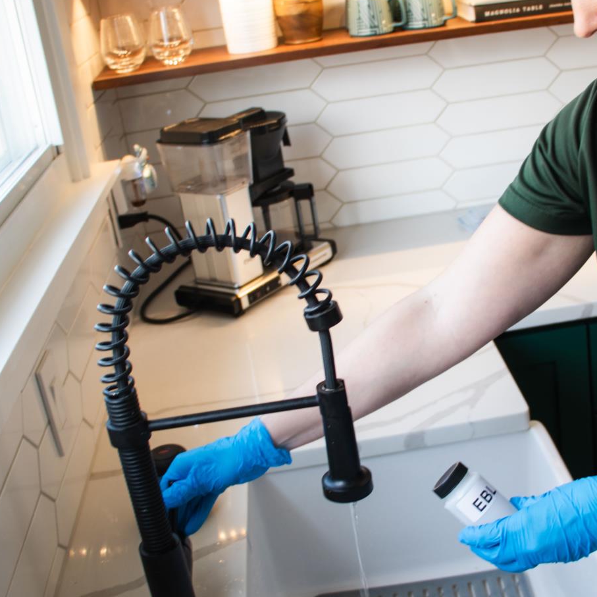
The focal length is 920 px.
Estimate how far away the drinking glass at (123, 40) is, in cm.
199.0
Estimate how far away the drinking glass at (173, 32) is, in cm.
198.6
